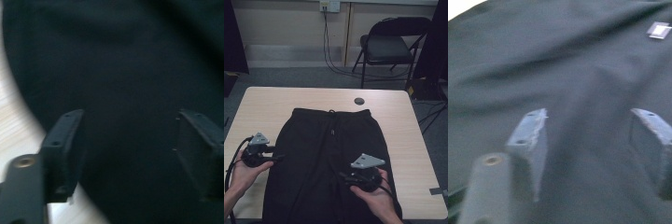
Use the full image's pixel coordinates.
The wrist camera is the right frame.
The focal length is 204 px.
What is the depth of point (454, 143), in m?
0.19
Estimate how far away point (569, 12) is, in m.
0.29
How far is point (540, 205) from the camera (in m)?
0.16
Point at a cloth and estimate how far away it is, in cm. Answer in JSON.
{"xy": [491, 61], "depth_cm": 24.1}
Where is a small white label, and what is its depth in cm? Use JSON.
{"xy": [658, 29], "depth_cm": 27.6}
